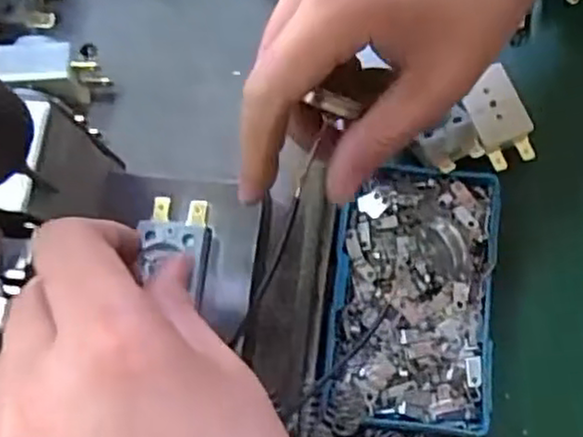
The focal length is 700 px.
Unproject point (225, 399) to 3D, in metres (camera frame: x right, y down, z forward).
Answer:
(-0.016, 0.046, 0.181)

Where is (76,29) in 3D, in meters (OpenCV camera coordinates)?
(-0.101, -0.090, 0.338)

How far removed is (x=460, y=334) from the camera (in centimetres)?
30.2

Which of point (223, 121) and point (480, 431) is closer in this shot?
point (480, 431)

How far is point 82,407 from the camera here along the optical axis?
0.166 meters

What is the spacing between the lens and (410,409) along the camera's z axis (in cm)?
29.4

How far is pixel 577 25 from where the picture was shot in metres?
0.336

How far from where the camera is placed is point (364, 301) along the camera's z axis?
0.308 metres

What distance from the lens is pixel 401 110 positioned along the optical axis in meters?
0.237

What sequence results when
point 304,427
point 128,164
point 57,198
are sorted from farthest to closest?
point 128,164 → point 304,427 → point 57,198

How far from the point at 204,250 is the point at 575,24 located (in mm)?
214

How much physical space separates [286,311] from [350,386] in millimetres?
42

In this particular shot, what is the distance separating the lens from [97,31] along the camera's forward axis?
33.8cm

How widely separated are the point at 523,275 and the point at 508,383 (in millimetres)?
49

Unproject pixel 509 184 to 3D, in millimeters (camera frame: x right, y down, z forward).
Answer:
(103, -16, 321)

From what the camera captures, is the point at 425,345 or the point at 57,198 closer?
the point at 57,198

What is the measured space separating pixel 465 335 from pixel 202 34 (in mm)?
184

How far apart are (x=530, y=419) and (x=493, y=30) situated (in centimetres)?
17.7

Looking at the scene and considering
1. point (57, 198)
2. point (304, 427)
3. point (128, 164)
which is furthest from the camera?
point (128, 164)

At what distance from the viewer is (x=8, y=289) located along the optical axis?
0.775 feet

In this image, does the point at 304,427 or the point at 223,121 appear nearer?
the point at 304,427

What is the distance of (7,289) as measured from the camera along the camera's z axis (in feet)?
0.774

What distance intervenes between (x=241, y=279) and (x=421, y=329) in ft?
0.276
